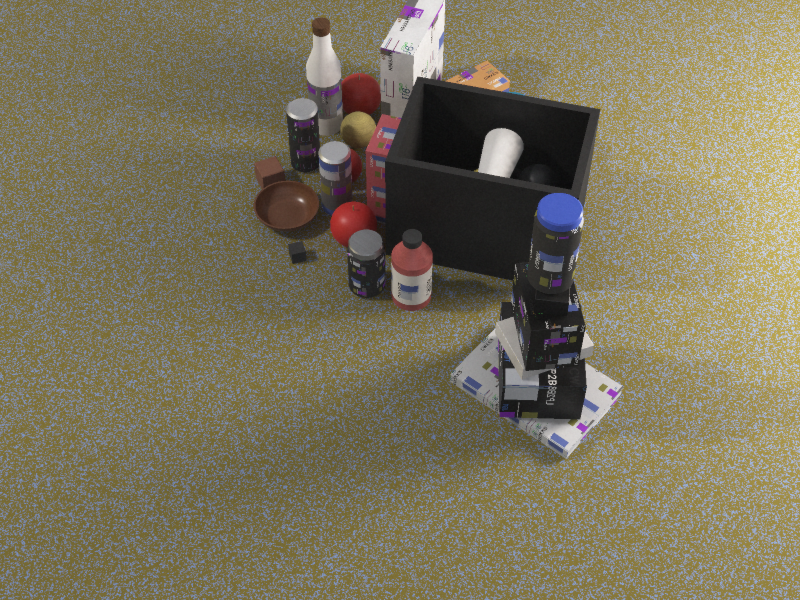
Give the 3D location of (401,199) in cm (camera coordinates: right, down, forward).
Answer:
(0.2, -15.8, 202.6)

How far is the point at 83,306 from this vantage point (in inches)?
81.49

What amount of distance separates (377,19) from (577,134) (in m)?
0.620

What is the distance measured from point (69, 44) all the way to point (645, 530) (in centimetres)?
143.3

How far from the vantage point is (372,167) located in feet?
6.839

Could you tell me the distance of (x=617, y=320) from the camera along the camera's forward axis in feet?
6.745

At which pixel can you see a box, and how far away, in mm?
(411, 52), 2160 mm

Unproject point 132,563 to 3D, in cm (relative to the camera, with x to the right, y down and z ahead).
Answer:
(-37.1, 36.6, 178.6)

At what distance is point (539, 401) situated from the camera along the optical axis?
1.879m

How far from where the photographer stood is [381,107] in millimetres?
2275

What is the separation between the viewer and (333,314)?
206.1 centimetres

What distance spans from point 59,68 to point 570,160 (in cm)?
99.4

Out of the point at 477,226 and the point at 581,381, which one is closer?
the point at 581,381

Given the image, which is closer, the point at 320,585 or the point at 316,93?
the point at 320,585

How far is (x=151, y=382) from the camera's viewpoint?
197.7cm

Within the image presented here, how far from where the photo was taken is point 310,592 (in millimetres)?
1760

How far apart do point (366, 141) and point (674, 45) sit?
0.659 metres

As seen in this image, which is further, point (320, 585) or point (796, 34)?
point (796, 34)
